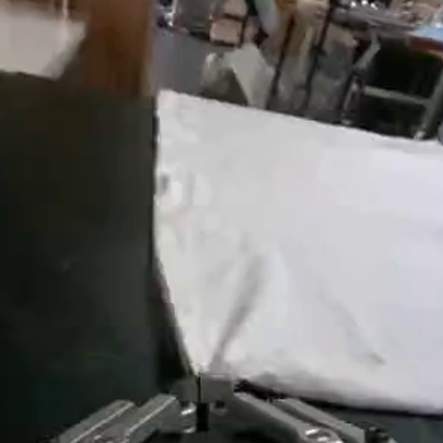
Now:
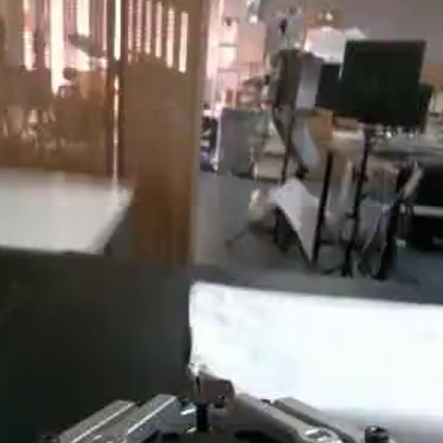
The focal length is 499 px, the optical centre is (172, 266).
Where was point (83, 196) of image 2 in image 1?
[31, 20]
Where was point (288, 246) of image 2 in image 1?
hidden
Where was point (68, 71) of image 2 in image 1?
out of view
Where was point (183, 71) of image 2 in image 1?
out of view
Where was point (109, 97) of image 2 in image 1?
out of view
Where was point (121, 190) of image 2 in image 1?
[72, 23]
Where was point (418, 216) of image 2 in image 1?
[367, 95]
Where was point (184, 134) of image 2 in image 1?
out of view
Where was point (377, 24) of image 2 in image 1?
out of view
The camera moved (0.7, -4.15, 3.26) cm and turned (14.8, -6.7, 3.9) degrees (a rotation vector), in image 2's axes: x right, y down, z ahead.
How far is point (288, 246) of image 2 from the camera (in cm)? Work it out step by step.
Match in image 1: hidden, so can't triangulate
Estimated depth ≈ 352.8 cm
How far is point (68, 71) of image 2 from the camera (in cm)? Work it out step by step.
Match in image 1: out of view, so can't triangulate
Estimated depth ≈ 115.7 cm
